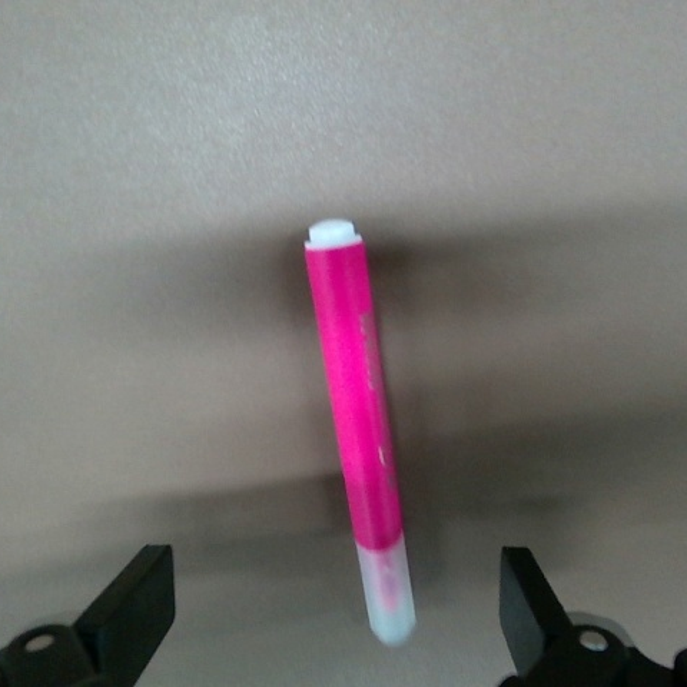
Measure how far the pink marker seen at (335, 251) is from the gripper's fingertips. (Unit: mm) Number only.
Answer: 90
